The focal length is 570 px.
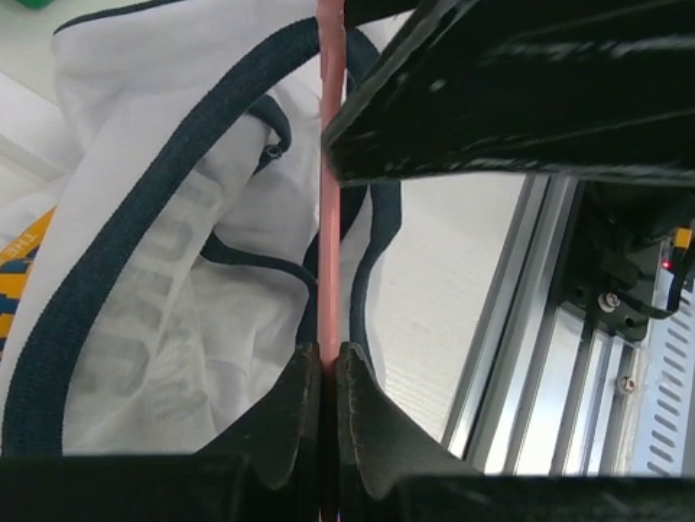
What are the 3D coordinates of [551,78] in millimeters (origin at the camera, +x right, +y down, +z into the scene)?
(30, -27, 87)

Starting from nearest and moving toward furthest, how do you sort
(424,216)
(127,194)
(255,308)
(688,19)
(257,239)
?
1. (688,19)
2. (127,194)
3. (255,308)
4. (257,239)
5. (424,216)

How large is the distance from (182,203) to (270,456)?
0.15m

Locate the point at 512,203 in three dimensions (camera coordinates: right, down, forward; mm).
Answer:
(111, -39, 387)

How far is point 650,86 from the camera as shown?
87 mm

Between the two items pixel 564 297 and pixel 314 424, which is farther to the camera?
pixel 564 297

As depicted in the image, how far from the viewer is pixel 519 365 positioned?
0.34m

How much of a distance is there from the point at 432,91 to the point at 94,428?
0.15 metres

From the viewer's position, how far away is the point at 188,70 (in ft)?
0.66

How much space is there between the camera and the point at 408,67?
0.09m

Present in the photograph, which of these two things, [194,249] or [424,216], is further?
[424,216]

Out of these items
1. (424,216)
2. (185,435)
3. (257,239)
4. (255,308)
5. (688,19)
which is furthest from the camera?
(424,216)

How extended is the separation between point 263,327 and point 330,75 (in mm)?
125

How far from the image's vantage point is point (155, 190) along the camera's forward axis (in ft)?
0.55

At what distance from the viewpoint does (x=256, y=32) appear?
7.43 inches

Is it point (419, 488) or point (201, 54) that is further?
point (201, 54)

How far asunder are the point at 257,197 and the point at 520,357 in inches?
7.47

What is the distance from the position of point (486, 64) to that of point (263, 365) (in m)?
0.17

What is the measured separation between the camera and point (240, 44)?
0.630 feet

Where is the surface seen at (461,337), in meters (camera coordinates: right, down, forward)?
(0.067, 0.045, 0.333)

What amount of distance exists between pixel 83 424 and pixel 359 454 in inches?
5.00

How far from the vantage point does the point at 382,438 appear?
3.31 inches

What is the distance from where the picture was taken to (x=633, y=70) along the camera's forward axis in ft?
0.28
